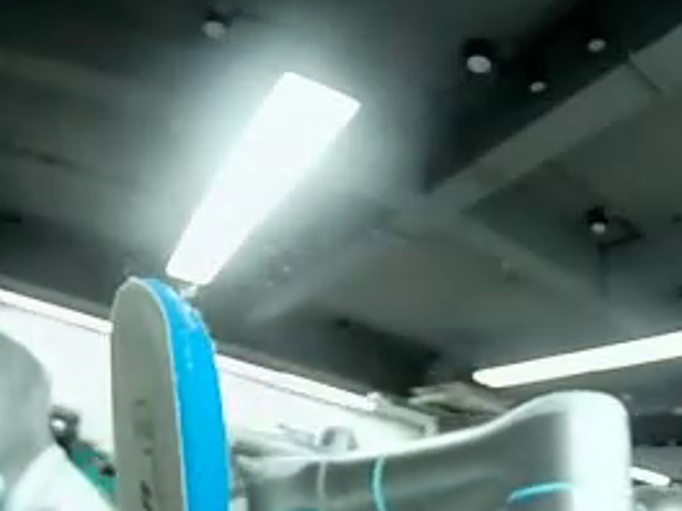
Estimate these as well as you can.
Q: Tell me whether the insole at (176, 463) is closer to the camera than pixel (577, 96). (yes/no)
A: Yes
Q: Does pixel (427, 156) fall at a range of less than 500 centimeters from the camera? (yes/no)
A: Yes
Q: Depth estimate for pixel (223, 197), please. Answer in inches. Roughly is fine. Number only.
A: 82
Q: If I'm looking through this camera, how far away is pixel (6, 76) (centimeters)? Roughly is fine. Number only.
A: 237
